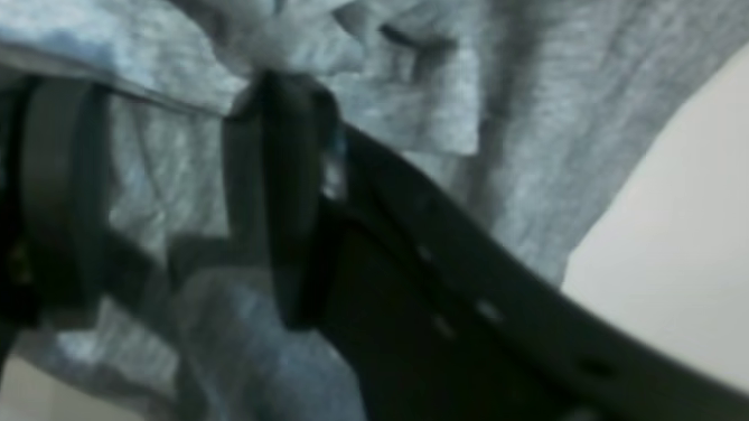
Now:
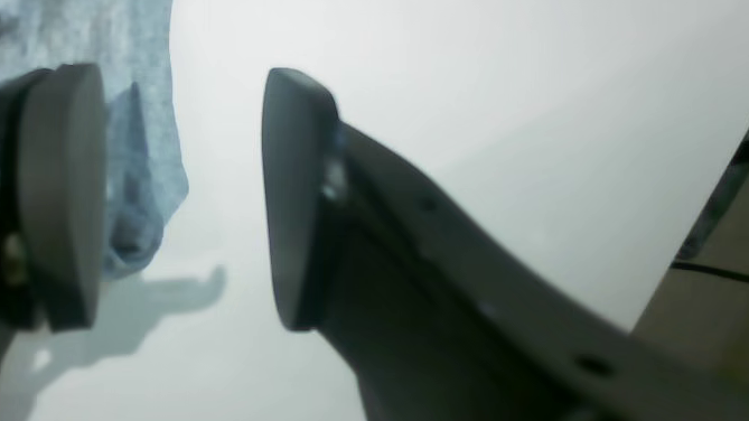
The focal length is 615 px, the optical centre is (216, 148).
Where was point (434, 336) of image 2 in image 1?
on the gripper
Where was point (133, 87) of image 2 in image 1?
hidden
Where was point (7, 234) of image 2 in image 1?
on the gripper
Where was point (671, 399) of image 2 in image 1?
on the gripper
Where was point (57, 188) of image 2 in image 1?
on the gripper
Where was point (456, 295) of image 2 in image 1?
on the gripper
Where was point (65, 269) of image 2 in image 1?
on the gripper
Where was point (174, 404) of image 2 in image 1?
out of view
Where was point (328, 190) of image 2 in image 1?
on the gripper
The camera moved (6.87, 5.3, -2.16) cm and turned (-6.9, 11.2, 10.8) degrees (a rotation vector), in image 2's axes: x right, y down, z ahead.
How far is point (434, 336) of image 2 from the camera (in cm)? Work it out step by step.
Same point in image 1: it moves with the camera, so can't triangulate
Depth by eye ~ 6.6 cm
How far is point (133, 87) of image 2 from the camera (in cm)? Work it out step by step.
Same point in image 1: hidden, so can't triangulate
Depth by eye ~ 18.2 cm
